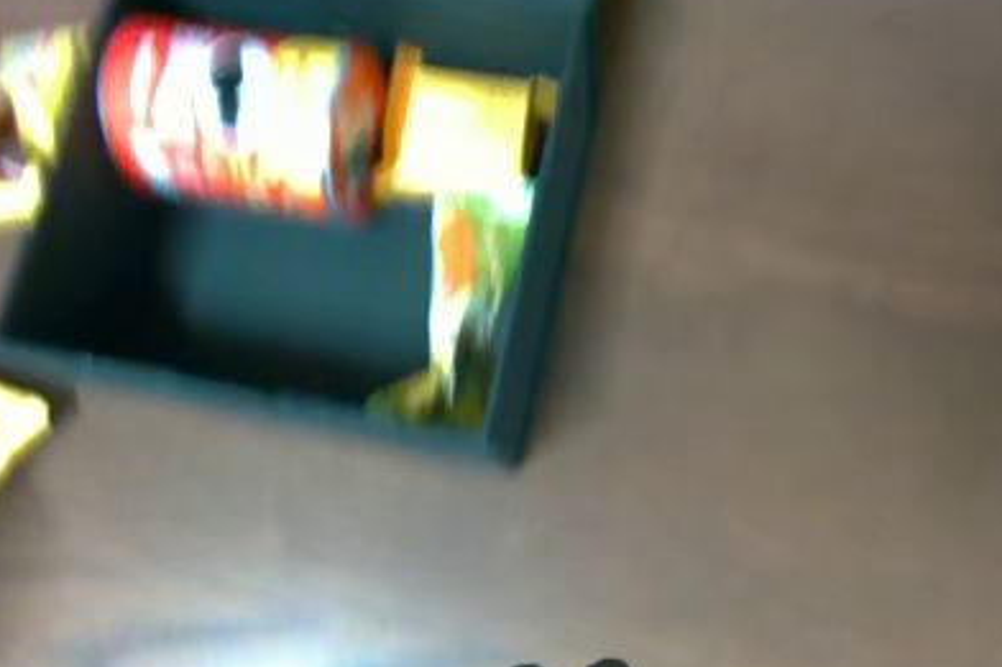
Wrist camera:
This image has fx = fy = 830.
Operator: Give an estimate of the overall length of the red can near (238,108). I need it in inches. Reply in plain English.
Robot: At its longest, the red can near (238,108) measures roughly 4.4 inches.
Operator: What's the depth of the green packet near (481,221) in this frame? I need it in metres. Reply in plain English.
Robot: From the lens, the green packet near (481,221) is about 0.356 metres away.
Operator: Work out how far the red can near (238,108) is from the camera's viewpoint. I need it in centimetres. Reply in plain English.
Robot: The camera sees the red can near (238,108) at a depth of 32.8 centimetres.
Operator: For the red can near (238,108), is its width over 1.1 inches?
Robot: yes
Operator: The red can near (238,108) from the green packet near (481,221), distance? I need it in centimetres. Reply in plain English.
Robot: From the red can near (238,108) to the green packet near (481,221) it is 10.5 centimetres.
